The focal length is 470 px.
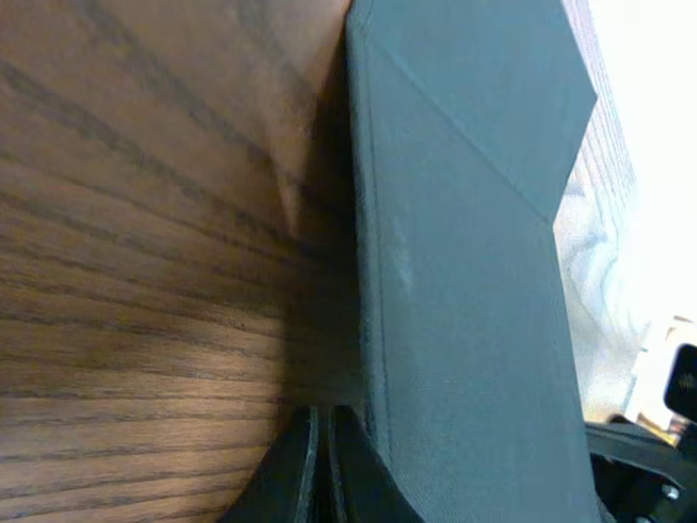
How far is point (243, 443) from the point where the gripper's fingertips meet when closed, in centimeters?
4.1

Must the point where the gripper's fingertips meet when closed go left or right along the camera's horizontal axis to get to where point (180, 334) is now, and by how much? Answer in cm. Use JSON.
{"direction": "left", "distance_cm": 3.0}

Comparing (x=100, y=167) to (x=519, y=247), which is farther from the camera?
(x=519, y=247)

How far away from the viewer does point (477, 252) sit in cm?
16.2

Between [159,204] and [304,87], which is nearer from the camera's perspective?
[159,204]

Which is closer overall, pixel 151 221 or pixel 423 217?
pixel 151 221

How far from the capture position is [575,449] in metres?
0.219

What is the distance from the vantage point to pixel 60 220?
76mm

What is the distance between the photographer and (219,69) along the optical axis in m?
0.091

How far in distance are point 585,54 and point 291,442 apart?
0.845ft

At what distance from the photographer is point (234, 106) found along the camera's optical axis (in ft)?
0.316

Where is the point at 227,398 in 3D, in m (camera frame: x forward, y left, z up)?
(0.117, 0.031, -0.034)

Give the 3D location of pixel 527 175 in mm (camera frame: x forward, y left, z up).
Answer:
(216, -80, 39)

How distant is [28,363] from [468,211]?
0.427 feet

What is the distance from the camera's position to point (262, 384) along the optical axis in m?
0.125

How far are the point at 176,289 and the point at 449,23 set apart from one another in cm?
11.5

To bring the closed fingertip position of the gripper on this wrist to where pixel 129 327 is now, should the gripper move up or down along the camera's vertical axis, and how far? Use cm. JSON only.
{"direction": "up", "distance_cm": 2.1}

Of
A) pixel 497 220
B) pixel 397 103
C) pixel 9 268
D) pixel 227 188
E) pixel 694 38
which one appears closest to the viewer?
pixel 9 268

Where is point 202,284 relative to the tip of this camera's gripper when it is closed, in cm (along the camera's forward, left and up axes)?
(0.7, 2.5, 2.9)

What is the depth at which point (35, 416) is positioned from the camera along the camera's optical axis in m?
0.081

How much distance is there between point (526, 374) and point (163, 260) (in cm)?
14.6

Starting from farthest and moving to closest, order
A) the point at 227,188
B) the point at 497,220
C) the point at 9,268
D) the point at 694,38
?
the point at 694,38 → the point at 497,220 → the point at 227,188 → the point at 9,268

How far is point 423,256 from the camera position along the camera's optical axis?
0.129 m

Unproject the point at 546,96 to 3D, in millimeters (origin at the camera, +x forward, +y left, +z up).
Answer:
(217, -89, 74)

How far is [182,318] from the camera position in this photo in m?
0.100

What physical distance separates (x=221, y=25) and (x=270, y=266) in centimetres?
5.4

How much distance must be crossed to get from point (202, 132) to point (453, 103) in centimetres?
9.4
